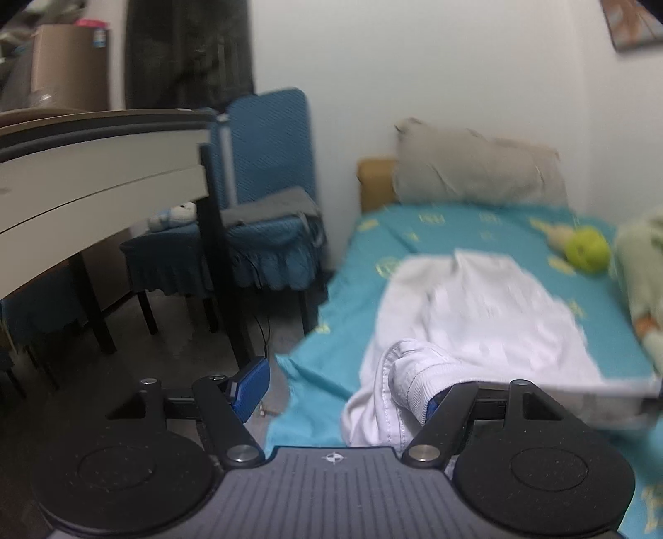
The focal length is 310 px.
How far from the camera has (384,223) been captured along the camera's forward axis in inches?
34.54

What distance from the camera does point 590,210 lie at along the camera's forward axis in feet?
3.46

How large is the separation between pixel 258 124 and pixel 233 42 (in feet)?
1.71

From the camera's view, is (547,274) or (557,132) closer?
(547,274)

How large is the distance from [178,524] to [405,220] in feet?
2.98

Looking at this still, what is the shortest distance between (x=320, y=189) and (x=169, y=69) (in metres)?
1.13

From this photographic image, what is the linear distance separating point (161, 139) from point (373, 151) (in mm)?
906

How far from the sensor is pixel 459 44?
89.9 cm

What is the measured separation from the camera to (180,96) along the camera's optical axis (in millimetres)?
1238

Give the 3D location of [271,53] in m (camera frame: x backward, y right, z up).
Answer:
(-1.041, -0.274, 1.036)

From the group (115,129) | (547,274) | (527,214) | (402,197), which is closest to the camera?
(115,129)

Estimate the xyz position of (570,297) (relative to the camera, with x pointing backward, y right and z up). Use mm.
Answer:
(-419, 405, -12)

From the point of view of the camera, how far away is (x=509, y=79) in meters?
0.92

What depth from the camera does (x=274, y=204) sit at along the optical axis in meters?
1.12

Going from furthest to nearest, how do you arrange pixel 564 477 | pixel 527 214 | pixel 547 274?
pixel 527 214 → pixel 547 274 → pixel 564 477

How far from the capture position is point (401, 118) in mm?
1092

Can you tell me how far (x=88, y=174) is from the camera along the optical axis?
0.32m

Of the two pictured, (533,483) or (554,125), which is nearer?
(533,483)

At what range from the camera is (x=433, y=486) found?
49mm

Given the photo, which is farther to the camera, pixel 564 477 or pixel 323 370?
pixel 323 370

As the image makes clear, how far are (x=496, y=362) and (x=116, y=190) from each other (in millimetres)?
555

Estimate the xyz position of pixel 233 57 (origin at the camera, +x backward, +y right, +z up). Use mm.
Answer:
(-1109, -480, 1107)

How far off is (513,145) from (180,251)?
1.30 m
